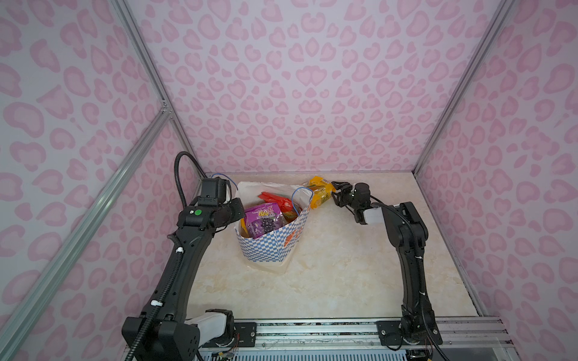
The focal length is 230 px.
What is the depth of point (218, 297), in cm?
82.6
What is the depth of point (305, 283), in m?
0.862
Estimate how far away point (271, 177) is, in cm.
122.5
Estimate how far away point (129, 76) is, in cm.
74.9
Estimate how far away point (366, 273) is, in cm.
88.8
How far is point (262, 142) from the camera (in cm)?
111.3
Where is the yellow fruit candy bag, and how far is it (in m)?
(244, 231), 0.823 m
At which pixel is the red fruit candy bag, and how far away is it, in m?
(286, 205), 0.862 m
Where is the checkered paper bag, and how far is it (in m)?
(276, 251), 0.751 m
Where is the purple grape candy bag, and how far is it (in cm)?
(261, 220), 77.9 cm
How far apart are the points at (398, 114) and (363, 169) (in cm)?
34.4
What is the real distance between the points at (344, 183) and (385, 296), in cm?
48.2
